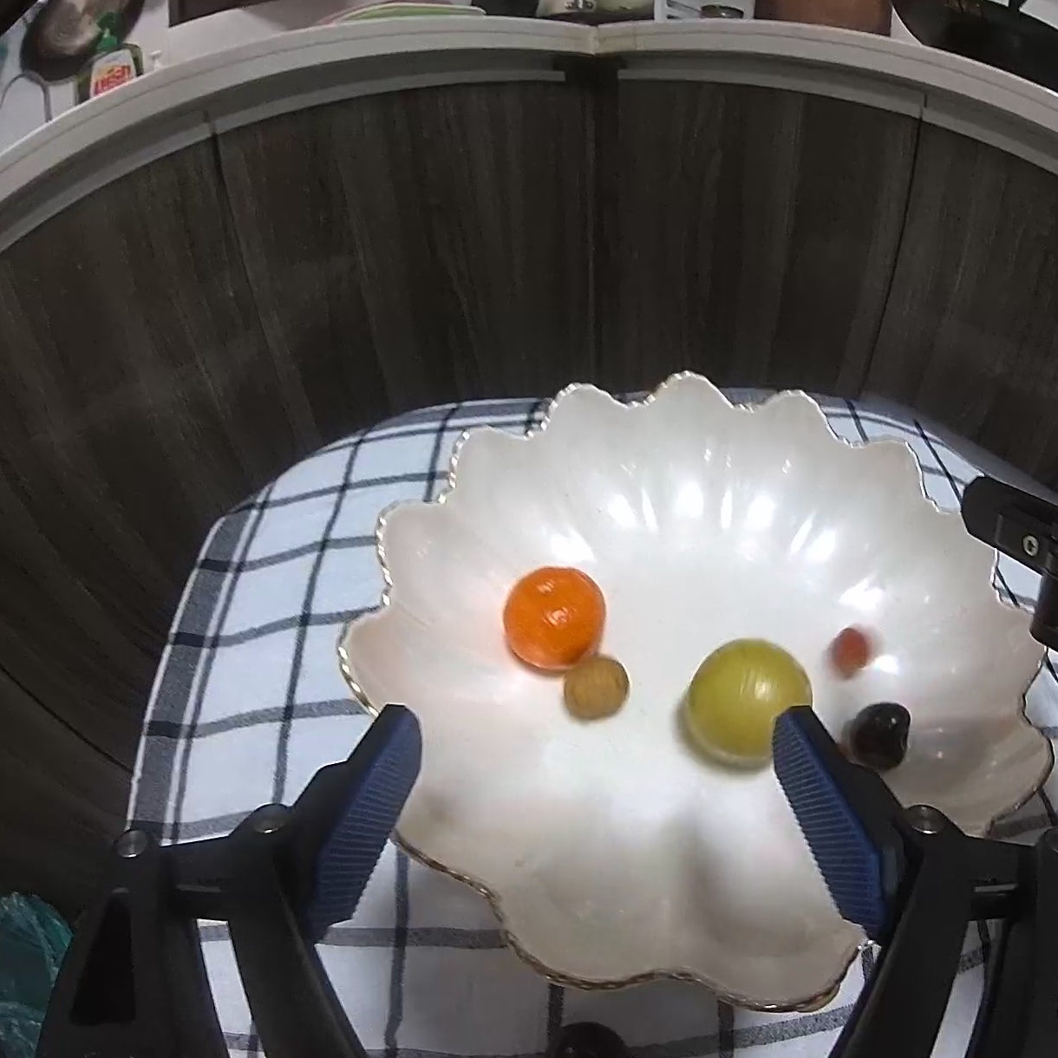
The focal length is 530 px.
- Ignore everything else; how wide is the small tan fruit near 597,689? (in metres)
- about 0.027 metres
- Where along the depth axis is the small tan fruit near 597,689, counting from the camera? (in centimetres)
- about 21.0 centimetres
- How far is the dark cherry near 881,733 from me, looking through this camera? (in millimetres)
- about 187 millimetres
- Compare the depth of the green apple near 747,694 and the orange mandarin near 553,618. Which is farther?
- the orange mandarin
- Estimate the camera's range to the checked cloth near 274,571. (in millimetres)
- about 275 millimetres
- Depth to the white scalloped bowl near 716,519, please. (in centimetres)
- about 28.6 centimetres
